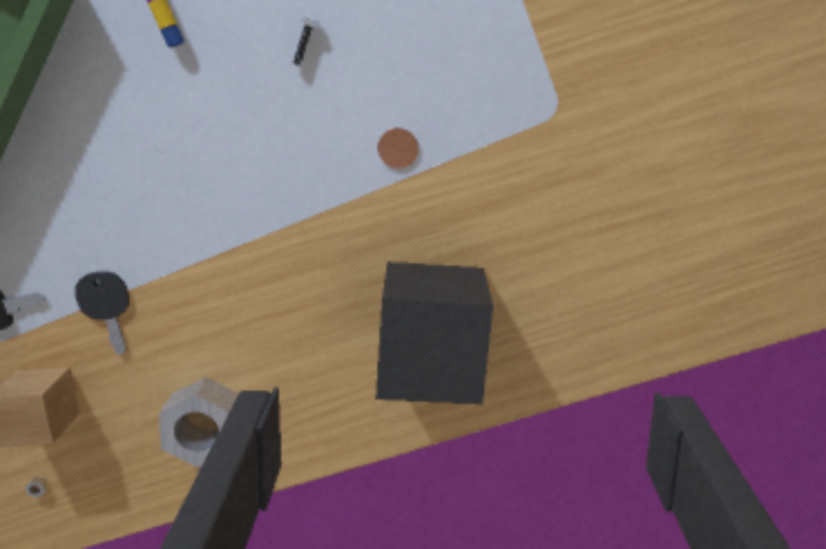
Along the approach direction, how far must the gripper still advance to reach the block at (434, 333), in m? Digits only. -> 0.160
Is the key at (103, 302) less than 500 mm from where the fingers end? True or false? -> True.
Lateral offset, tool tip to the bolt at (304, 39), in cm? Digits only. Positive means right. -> -7.2
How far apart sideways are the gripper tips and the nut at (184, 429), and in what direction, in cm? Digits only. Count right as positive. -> -15.0
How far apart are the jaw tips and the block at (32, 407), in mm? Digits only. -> 297
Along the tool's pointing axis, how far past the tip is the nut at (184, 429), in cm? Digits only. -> 20.0
